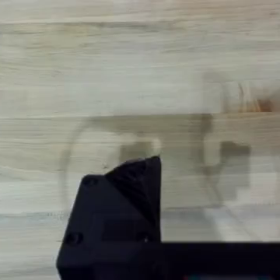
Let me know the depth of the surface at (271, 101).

The camera is 0.410 m from the surface at (271, 101).

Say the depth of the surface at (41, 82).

Depth: 0.424 m.

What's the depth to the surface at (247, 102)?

Estimated at 0.412 m.

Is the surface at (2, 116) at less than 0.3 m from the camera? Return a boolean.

false

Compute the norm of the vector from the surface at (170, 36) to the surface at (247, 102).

Around 0.149 m.

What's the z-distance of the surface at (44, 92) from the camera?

It's roughly 0.424 m from the lens.

